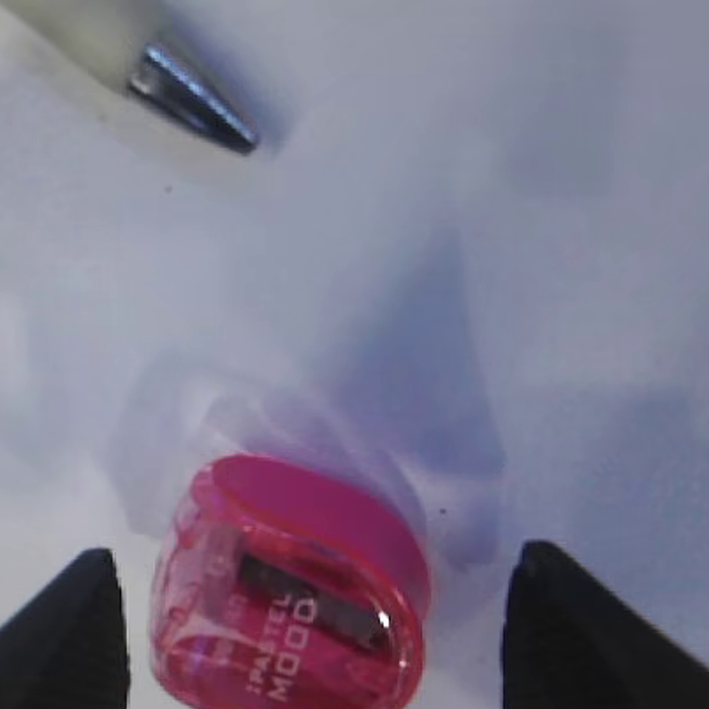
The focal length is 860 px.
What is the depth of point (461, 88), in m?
0.107
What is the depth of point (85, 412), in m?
0.135
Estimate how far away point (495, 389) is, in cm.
12.1
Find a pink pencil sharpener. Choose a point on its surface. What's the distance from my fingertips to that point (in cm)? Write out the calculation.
Where the fingertips would meet: at (308, 570), depth ~ 12.1 cm
Pink pencil sharpener: at (287, 621), depth ~ 12.0 cm
Ahead = object depth - fingertip depth = 12.0 - 12.1 = -0.1 cm
Right of the fingertips ~ -0.3 cm
Down from the fingertips ~ 0.7 cm
Straight-line distance = sqrt(ahead**2 + right**2 + down**2) = sqrt((-0.1)**2 + (-0.3)**2 + 0.7**2) = 0.8 cm
